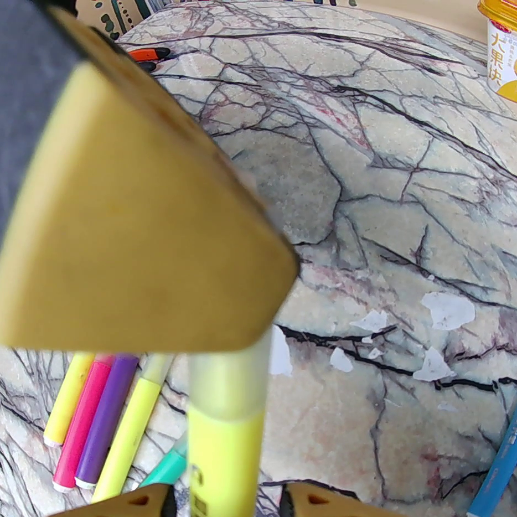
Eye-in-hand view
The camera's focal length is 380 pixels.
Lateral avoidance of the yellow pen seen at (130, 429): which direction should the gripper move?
right
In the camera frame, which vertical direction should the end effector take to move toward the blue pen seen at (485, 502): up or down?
down
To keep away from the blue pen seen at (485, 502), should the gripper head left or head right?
left
